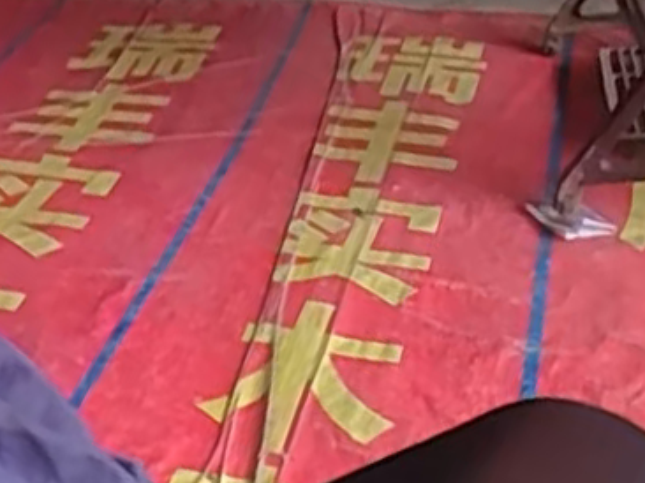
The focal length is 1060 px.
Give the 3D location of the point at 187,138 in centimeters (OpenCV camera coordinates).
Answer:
(-22.1, -17.0, 172.8)

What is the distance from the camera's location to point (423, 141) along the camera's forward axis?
67.60 inches

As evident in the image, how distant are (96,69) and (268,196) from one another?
2.128 feet

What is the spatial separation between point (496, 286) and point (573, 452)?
94.2 centimetres

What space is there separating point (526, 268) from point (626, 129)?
34.4 cm

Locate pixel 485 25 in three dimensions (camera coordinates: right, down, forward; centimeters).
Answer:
(32.6, -43.2, 209.7)

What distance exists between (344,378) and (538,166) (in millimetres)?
557

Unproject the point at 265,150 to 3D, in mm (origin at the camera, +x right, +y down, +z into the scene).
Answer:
(-91, -145, 1680)

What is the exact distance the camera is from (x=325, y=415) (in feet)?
3.826

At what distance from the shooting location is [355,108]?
1.799m

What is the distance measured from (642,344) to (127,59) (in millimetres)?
1227

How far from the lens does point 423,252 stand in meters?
1.431

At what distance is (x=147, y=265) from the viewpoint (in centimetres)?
143.9

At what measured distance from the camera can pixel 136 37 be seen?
210.4cm

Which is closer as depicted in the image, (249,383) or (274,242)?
(249,383)

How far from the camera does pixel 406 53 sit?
196.8 centimetres

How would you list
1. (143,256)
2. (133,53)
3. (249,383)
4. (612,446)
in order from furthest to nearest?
(133,53)
(143,256)
(249,383)
(612,446)

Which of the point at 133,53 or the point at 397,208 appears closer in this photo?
the point at 397,208

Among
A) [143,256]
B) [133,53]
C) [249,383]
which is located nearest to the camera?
[249,383]

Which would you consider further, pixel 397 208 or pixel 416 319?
pixel 397 208

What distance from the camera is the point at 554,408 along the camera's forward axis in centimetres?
45.6

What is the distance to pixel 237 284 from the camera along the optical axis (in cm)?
139.0

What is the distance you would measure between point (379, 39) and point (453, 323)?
87.8cm
